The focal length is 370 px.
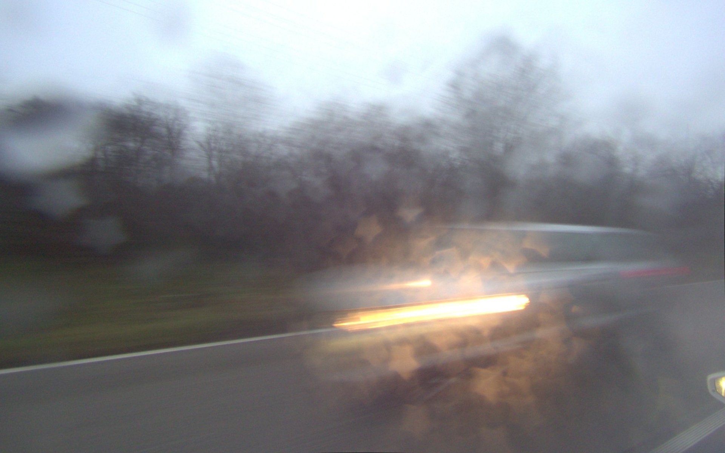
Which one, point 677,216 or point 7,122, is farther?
point 677,216

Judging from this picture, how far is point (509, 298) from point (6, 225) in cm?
885

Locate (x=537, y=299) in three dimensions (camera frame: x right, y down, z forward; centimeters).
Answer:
(187, 73, 403)

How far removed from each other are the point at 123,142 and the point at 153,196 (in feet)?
4.18

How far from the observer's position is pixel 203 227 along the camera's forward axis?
946cm

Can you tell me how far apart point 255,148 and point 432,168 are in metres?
6.22

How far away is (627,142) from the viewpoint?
22672 mm

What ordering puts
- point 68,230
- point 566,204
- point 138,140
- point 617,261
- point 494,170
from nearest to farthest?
1. point 617,261
2. point 68,230
3. point 138,140
4. point 494,170
5. point 566,204

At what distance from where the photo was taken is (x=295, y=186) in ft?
33.4

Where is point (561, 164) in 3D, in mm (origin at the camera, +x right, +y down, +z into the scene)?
(8735, -2760, 16571)

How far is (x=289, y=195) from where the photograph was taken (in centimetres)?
1107

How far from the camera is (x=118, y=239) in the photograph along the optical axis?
26.0 feet

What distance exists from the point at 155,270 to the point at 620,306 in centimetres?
819

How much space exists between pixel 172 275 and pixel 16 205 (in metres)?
3.41

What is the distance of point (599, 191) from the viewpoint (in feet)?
60.1

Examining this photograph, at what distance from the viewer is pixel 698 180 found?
88.9 ft

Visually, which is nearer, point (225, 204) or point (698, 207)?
point (225, 204)

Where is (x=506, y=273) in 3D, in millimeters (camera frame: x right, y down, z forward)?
(1658, 499, 4379)

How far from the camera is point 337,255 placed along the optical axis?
33.4ft

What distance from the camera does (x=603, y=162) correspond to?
1802 cm

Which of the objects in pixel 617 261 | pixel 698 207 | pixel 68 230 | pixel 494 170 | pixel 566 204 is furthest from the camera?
pixel 698 207

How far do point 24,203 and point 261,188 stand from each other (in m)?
4.98
